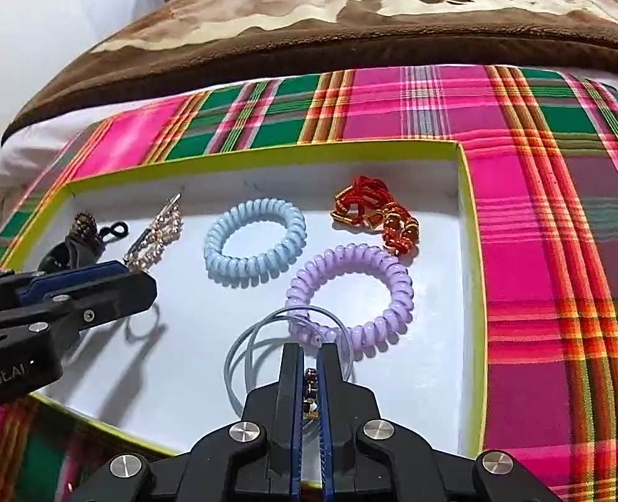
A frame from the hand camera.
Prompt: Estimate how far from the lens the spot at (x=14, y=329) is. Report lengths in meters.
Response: 0.097 m

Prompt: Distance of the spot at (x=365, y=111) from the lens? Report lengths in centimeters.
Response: 25.8 cm

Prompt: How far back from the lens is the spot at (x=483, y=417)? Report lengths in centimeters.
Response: 9.0 cm

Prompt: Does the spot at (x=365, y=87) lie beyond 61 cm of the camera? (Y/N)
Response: N

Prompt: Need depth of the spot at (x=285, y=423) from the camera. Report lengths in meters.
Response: 0.079 m

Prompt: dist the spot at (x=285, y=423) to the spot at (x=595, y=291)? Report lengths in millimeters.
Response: 142 mm

